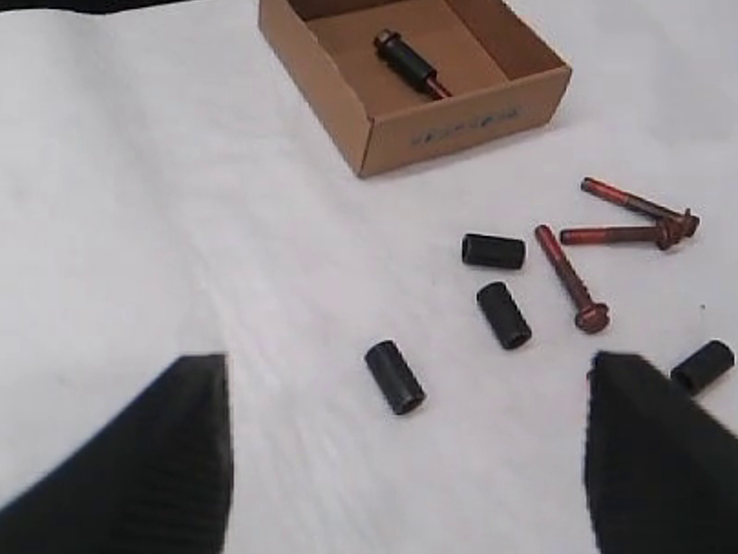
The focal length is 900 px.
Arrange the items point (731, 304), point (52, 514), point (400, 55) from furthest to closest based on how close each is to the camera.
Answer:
point (400, 55) > point (731, 304) > point (52, 514)

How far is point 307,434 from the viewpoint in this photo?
433 mm

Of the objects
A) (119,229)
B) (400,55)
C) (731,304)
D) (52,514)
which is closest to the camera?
(52,514)

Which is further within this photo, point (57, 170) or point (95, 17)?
point (95, 17)

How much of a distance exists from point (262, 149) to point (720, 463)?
0.46m

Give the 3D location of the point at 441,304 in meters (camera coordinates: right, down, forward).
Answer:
(0.039, 0.015, 0.486)

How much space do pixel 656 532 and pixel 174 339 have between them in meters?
0.37

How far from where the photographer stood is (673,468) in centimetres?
9.0

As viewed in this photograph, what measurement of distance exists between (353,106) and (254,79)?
0.09 metres

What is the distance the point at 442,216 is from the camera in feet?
1.71

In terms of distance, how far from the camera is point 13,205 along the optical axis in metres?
0.47

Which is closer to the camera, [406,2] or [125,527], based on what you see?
[125,527]

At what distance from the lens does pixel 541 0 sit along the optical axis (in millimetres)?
653

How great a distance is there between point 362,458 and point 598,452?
32.3cm

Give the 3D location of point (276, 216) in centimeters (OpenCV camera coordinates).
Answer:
(-5.1, -3.4, 50.1)

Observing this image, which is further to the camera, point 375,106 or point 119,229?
point 375,106

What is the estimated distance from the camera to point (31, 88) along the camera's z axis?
50.2cm

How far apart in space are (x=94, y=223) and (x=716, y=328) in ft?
1.13

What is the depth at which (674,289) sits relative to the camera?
0.52 meters

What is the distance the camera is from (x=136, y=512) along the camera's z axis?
0.09 metres

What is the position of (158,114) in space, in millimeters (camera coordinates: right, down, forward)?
(-124, -95, 527)

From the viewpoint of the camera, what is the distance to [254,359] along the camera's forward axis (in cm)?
45.0

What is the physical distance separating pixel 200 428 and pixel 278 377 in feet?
1.13
